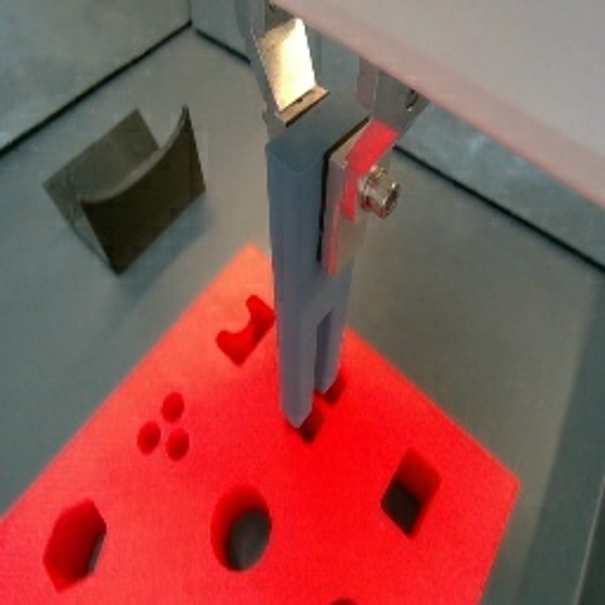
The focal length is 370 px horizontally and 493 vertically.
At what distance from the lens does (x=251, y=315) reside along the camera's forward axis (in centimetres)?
28.5

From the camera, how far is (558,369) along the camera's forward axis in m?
0.304

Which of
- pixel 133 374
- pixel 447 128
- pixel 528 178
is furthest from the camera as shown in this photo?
pixel 447 128

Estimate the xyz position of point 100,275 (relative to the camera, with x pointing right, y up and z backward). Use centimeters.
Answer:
(-19.2, 2.2, -36.3)

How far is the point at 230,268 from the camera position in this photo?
0.296m

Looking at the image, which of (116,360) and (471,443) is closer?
(471,443)

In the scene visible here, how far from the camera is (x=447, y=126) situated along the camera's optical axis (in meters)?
0.402

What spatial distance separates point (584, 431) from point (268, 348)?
247mm

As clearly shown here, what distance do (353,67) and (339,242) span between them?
38.0 centimetres

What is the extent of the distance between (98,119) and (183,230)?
0.674ft

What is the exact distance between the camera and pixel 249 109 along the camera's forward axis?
474mm

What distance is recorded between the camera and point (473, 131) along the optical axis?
0.390 meters

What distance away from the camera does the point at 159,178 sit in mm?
356

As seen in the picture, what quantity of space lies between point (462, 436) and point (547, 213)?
9.18 inches

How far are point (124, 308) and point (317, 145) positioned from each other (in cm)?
28.6

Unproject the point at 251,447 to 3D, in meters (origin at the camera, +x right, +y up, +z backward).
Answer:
(-0.027, -0.067, -0.233)

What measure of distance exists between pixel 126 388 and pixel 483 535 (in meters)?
0.233

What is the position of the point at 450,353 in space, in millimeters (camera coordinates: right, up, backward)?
(132, -31, -314)

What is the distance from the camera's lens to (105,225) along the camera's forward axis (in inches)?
12.93

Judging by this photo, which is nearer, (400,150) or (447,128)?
(447,128)

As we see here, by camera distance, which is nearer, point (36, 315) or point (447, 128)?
point (36, 315)

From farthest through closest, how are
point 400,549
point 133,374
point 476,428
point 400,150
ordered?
1. point 400,150
2. point 476,428
3. point 133,374
4. point 400,549

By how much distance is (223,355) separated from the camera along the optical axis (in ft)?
0.859
